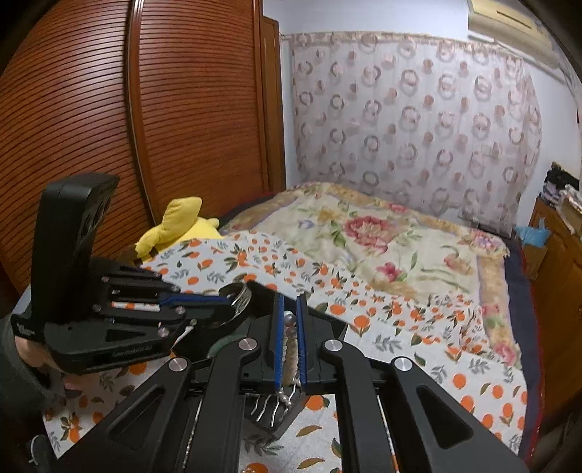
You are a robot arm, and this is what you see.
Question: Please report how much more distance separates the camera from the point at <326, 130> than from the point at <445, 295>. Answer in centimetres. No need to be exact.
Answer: 126

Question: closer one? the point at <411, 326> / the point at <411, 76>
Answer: point at <411, 326>

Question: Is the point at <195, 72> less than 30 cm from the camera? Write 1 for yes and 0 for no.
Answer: 0

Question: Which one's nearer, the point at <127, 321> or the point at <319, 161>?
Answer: point at <127, 321>

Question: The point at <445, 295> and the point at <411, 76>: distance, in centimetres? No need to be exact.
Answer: 168

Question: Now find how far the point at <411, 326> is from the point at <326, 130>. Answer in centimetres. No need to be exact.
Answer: 187

